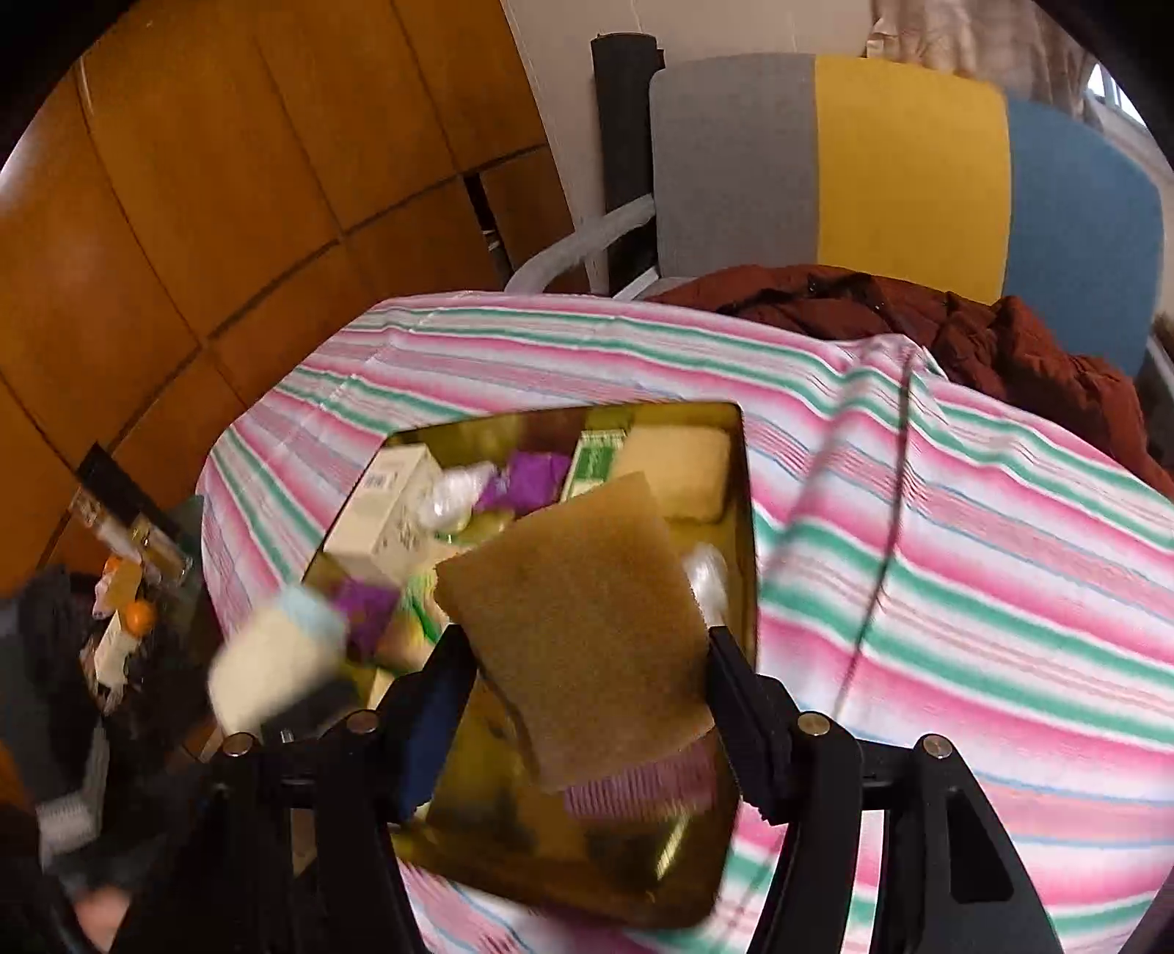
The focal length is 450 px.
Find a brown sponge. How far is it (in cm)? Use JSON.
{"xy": [577, 610], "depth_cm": 10.0}
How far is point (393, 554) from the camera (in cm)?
27.7
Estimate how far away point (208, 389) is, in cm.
63.1
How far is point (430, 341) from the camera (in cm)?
56.1
